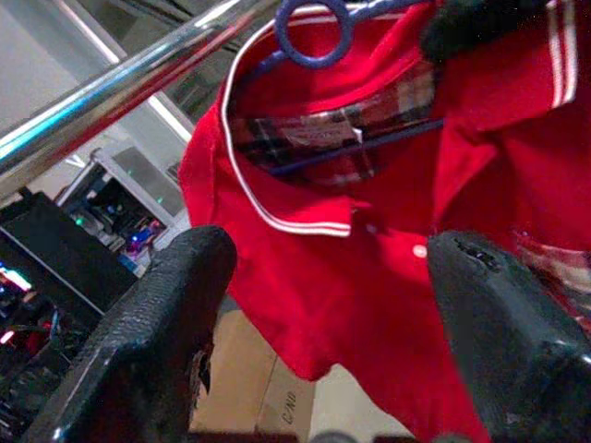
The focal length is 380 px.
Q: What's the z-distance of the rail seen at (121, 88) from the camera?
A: 19.4 centimeters
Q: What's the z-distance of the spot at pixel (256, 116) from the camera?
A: 23.1 centimeters
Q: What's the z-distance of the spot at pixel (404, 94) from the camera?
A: 20.0 centimeters
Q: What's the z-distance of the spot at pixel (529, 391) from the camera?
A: 6.2 centimeters
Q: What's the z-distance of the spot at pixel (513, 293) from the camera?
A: 6.8 centimeters
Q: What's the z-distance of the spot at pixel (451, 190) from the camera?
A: 21.4 centimeters
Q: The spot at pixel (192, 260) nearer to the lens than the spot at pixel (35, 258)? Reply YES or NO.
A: YES
